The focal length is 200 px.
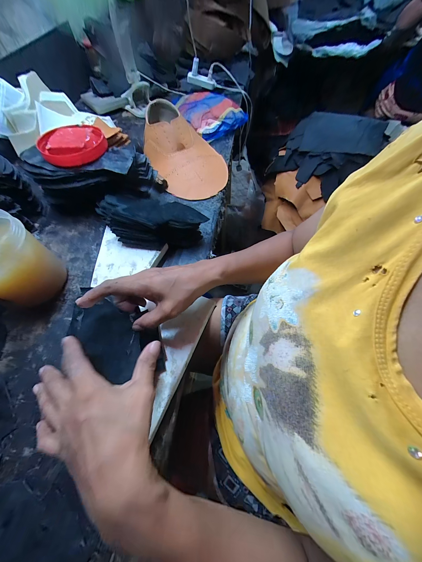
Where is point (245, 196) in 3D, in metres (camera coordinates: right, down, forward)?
(0.197, -0.490, 1.166)

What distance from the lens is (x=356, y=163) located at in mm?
770

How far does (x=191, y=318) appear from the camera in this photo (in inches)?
12.52

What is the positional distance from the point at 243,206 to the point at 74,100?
826mm

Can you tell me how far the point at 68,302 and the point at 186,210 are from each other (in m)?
0.28

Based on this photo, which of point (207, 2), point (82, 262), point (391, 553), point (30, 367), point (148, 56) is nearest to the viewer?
point (391, 553)

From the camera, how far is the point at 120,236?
1.245 ft

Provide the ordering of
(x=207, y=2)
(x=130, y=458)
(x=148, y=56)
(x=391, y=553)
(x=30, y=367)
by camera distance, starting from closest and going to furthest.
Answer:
(x=391, y=553), (x=130, y=458), (x=30, y=367), (x=207, y=2), (x=148, y=56)

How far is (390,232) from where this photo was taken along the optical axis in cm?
15.5

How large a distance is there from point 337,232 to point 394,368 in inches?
4.31

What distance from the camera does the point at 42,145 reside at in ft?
1.23

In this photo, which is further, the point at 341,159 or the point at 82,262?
the point at 341,159

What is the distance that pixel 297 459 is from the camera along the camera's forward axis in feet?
0.48

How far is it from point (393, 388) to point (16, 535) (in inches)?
15.87

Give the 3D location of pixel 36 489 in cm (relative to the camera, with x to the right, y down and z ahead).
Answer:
(-20.9, 25.1, 24.3)

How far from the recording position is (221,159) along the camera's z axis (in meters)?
0.54

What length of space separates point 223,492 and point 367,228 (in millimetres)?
434

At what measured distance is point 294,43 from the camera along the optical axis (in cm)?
89.5

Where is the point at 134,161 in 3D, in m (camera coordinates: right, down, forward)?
(-0.149, -0.232, 0.392)

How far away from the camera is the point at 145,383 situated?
0.652 ft

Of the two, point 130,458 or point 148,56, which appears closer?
point 130,458

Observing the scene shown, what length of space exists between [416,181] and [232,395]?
288mm

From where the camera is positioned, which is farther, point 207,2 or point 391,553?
point 207,2
